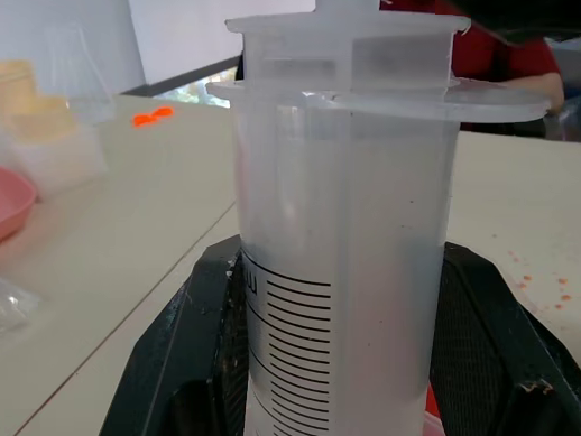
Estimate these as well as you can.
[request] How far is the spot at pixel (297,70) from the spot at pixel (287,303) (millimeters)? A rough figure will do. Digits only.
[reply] 38
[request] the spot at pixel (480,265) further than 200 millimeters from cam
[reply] no
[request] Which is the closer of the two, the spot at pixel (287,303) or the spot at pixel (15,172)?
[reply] spot at pixel (287,303)
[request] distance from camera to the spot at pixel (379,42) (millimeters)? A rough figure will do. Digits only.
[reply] 62
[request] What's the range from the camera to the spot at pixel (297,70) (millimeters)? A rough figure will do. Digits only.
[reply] 66
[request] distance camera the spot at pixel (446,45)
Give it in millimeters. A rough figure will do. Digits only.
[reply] 65
